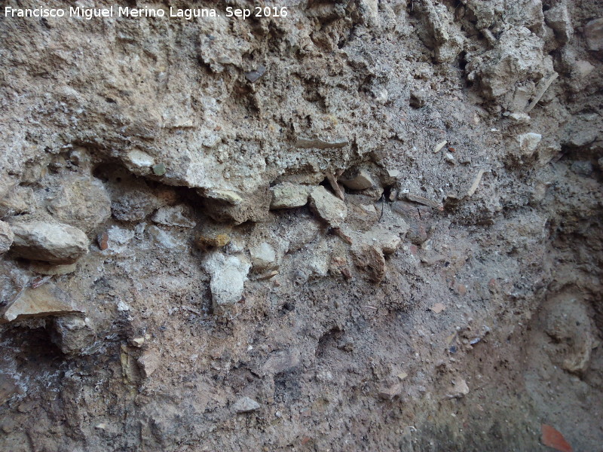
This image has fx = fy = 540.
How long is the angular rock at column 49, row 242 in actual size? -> 13.0 centimeters
